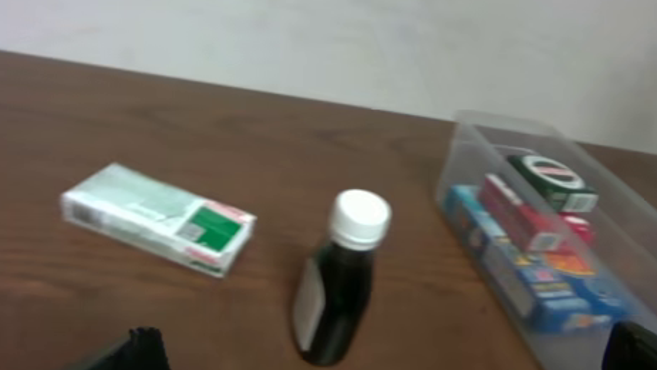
Prompt: What's the distance between the surface at (167, 40) and the surface at (71, 269) (centimeters)?
Response: 32.9 centimetres

Prompt: Tell me which of the surface at (13, 347) and the surface at (535, 332) sits nearer to the lens.
Response: the surface at (13, 347)

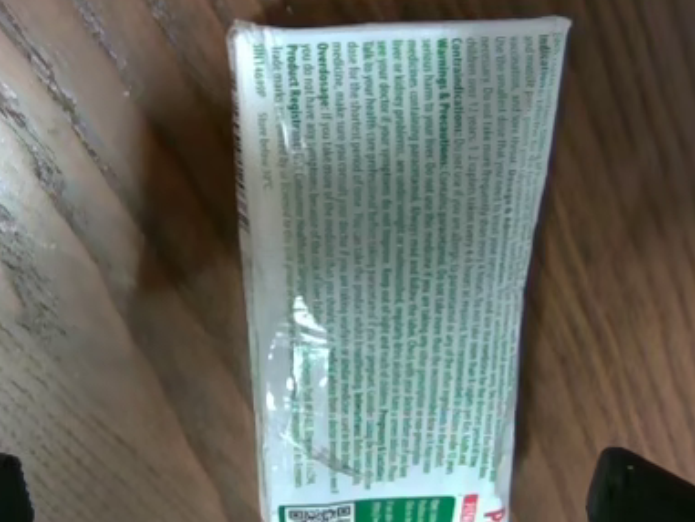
Prompt: What's the distance between the surface at (577, 59) and the surface at (294, 22) (centimeters)?
Response: 5.8 centimetres

Prompt: Tell me which of the surface at (203, 10) and the surface at (608, 236) sits nearer to the lens.
Response: the surface at (203, 10)

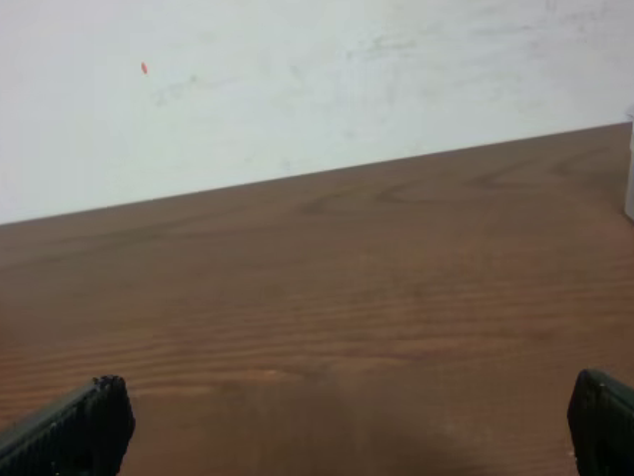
Prompt: What's the distance between the surface at (506, 232) and the surface at (394, 35) (centimeters)?
Response: 26.4 centimetres

Prompt: Tell me which of the surface at (114, 109) and the surface at (202, 276) sits nearer to the lens.
Response: the surface at (202, 276)

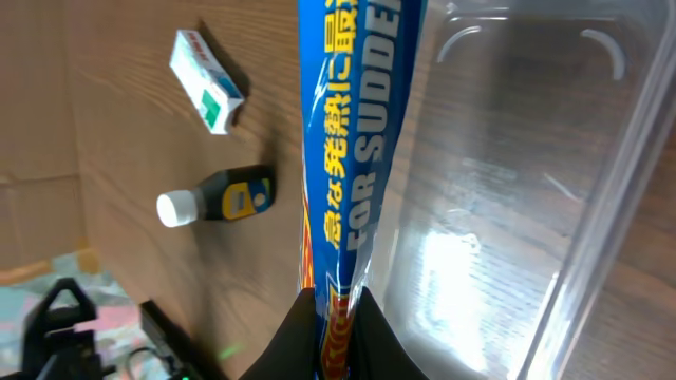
Prompt: What's the distance between the surface at (257, 150) and the surface at (612, 347) (centimeters)?
Response: 33.3 centimetres

Prompt: Tell me which of the surface at (257, 150) and the surface at (558, 309) sits nearer to the lens.
Response: the surface at (558, 309)

